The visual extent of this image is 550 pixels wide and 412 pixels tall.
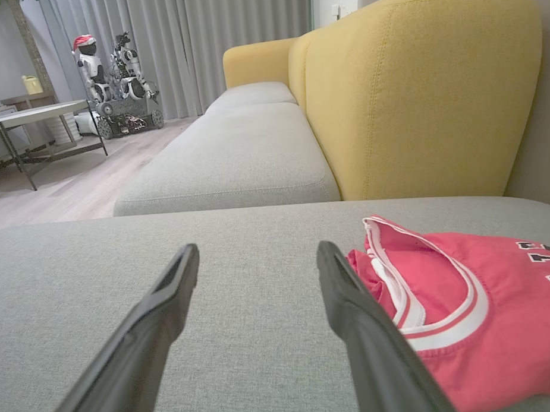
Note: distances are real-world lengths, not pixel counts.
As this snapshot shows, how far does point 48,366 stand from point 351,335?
0.301m

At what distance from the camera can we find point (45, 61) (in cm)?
308.6

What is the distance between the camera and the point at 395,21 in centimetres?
50.7

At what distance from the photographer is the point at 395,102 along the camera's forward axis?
1.759ft

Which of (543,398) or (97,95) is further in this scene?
(97,95)

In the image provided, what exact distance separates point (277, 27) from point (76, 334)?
3769mm

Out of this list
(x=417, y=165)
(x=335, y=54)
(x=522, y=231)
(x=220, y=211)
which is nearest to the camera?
(x=522, y=231)

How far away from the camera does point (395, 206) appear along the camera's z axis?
0.471 metres

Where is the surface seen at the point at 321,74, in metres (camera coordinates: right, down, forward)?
(0.150, -0.430, 1.005)

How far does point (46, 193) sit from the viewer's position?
1761mm

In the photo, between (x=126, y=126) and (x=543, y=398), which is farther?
(x=126, y=126)

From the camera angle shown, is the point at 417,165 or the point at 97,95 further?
the point at 97,95

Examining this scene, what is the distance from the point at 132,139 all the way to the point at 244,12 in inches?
73.45

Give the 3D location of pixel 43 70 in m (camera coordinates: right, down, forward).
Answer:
(-2.336, -1.380, 2.835)

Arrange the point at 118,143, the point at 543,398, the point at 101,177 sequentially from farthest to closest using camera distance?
the point at 118,143 > the point at 101,177 > the point at 543,398

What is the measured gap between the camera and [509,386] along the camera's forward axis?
7.22 inches

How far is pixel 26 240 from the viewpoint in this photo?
472 millimetres

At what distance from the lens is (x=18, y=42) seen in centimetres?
279.6

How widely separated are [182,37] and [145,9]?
1.559ft

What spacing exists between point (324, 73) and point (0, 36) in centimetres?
342.2

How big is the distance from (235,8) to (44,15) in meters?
2.178

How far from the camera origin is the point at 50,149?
2.763 m

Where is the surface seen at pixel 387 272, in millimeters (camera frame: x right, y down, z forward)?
(104, 62, 274)
